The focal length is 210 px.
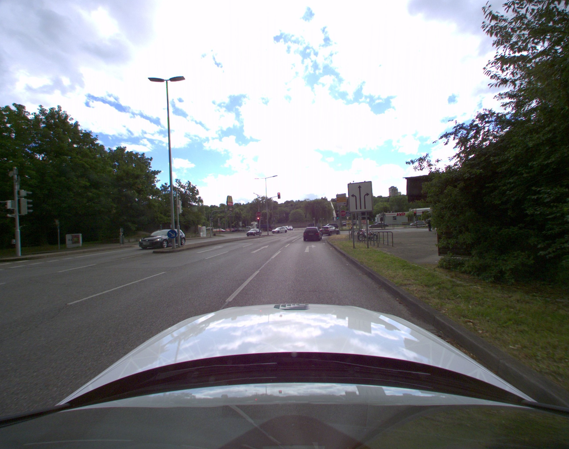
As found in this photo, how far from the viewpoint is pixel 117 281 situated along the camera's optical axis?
20.5 ft

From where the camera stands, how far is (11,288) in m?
6.00

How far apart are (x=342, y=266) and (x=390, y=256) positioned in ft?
6.52

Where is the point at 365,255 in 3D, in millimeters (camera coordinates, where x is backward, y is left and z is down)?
(-8922, -3432, 1294)

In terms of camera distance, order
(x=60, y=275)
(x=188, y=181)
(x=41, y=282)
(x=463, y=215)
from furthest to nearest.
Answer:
(x=188, y=181)
(x=60, y=275)
(x=41, y=282)
(x=463, y=215)

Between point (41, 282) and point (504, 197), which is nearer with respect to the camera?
point (504, 197)

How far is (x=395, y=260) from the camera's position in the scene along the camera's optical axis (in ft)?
24.3

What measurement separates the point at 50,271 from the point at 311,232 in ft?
58.0

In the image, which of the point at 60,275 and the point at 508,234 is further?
the point at 60,275

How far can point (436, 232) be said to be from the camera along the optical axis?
5.72 m

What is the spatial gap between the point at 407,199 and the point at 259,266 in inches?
226

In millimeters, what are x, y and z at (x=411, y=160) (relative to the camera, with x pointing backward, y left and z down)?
(-6117, -3702, -1839)

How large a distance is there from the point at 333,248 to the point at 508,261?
9366 mm

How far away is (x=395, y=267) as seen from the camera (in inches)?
248

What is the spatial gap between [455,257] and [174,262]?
10.2 m

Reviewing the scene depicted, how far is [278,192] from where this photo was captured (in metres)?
34.9

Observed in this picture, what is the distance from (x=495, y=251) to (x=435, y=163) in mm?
2593

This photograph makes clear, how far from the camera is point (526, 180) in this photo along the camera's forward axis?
499 cm

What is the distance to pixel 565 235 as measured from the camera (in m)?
3.50

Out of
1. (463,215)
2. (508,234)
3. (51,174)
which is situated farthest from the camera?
(51,174)

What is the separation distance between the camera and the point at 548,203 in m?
3.80

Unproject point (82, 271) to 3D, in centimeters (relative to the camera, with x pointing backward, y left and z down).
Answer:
(-822, 763, 174)

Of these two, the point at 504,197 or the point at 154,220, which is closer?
the point at 504,197
